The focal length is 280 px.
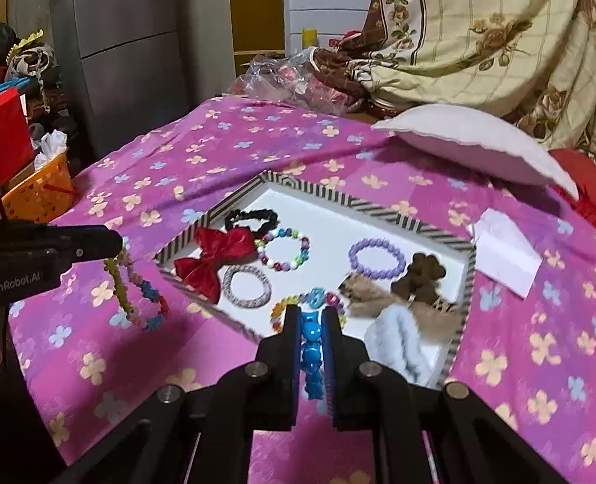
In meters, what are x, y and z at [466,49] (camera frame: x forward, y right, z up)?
(0.614, 0.526, 0.608)

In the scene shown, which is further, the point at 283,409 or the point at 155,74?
the point at 155,74

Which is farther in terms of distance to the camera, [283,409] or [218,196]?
[218,196]

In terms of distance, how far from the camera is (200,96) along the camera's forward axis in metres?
1.603

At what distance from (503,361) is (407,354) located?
0.127m

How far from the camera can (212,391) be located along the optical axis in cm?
7.2

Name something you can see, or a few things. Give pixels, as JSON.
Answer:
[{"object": "flower-bead bracelet", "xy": [135, 290]}]

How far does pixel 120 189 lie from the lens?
503 millimetres

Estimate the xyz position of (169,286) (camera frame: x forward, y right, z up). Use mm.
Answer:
(322, -159, -55)

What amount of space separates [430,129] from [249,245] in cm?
37.0

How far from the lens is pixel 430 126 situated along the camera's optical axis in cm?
43.6

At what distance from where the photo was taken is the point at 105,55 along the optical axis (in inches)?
31.93

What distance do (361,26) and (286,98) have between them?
482 millimetres

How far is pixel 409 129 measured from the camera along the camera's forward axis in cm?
44.1

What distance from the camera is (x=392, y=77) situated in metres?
0.729

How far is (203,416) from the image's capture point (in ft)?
0.210

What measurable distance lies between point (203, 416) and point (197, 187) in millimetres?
434

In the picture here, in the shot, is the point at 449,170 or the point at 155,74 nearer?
the point at 449,170
